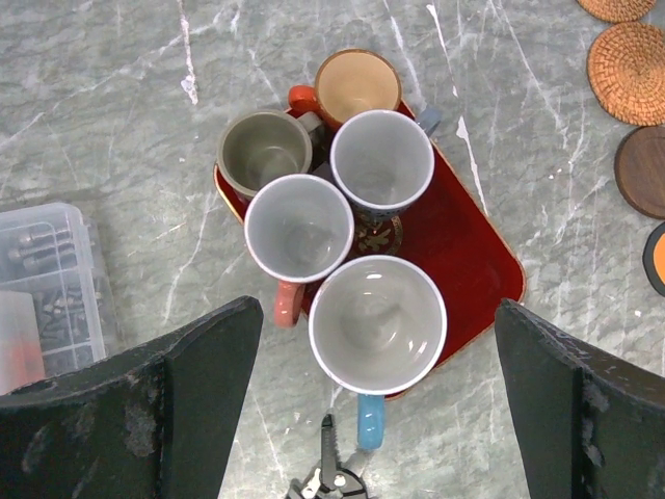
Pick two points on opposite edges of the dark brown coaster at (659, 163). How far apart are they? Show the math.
Physical size ≈ 8.9 cm
Edges: (660, 127), (660, 218)
Apparent size = 218 - 127 = 91 px
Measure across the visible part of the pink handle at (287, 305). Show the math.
Physical size ≈ 2.9 cm
Edges: (284, 326), (292, 283)
Apparent size = √((292 - 284)² + (326 - 283)²) = 44 px
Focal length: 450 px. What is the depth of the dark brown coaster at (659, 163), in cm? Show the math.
Distance from the camera = focal length × physical size / apparent size = 450 × 8.9 / 91 = 44.0 cm
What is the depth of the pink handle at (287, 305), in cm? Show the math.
Distance from the camera = focal length × physical size / apparent size = 450 × 2.9 / 44 = 29.7 cm
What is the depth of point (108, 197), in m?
0.358
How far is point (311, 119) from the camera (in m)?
0.336
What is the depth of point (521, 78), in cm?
41.9
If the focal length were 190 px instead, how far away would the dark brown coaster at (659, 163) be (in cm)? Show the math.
Distance from the camera = focal length × physical size / apparent size = 190 × 8.9 / 91 = 18.6 cm
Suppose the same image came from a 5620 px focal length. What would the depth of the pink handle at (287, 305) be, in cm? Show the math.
Distance from the camera = focal length × physical size / apparent size = 5620 × 2.9 / 44 = 370.4 cm
